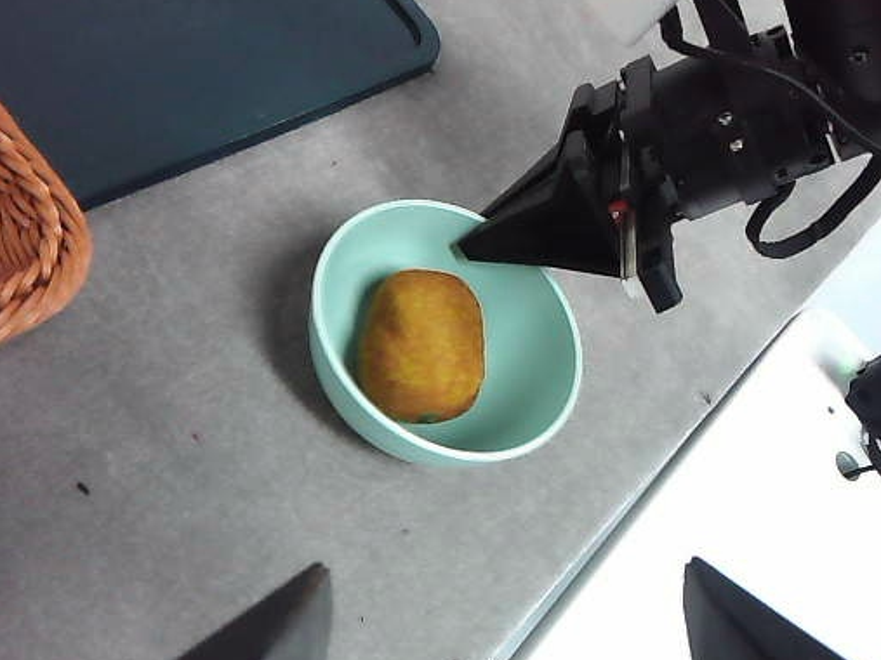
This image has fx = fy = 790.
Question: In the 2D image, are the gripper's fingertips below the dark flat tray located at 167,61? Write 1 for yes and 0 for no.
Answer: 1.

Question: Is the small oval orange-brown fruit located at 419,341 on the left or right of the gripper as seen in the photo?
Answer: For alignment with the small oval orange-brown fruit located at 419,341, the direction of travel is left.

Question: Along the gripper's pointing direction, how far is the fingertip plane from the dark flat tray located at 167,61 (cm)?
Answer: Depth-wise, along the approach, the dark flat tray located at 167,61 lies in front of the fingers by 30 centimeters.

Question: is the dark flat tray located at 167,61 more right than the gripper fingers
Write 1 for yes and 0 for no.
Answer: 0

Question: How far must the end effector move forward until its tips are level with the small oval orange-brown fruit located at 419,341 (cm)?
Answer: The approach-axis offset between the TCP and the small oval orange-brown fruit located at 419,341 is 21 centimeters.

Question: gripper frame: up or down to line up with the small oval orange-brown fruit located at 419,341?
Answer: For pointing at the small oval orange-brown fruit located at 419,341, the required vertical shift in the gripper's frame is down.

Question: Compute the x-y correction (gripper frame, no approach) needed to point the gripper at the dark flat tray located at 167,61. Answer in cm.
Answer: In the gripper's own frame, pointing the fingers straight at the dark flat tray located at 167,61 calls for a shift of 16 centimeters left and 9 centimeters up.

